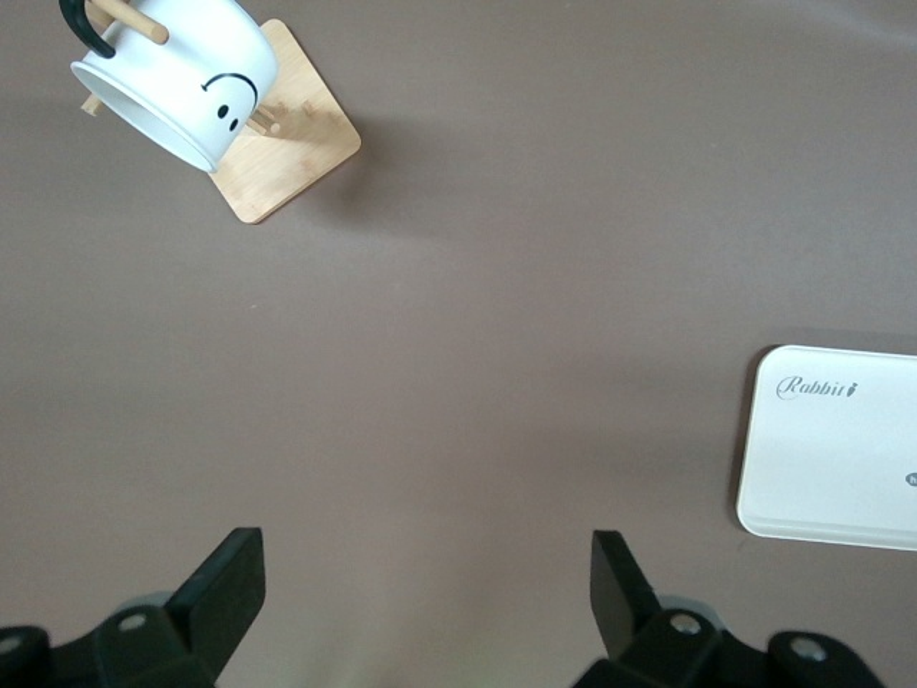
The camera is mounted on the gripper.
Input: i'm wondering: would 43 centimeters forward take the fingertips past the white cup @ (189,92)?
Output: Yep.
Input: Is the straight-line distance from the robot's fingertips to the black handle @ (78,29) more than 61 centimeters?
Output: Nope.
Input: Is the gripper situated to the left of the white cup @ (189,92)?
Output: Nope.
